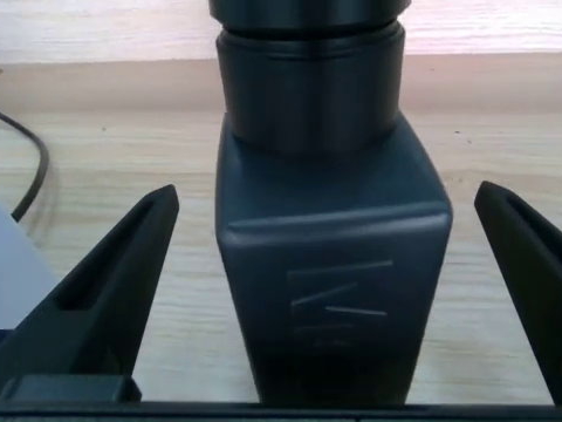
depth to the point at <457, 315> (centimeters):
16
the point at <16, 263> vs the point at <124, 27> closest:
point at <16, 263>
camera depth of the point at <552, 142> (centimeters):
25
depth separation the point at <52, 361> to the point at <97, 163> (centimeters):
22
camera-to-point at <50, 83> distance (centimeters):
42
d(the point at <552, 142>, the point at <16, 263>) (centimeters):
31
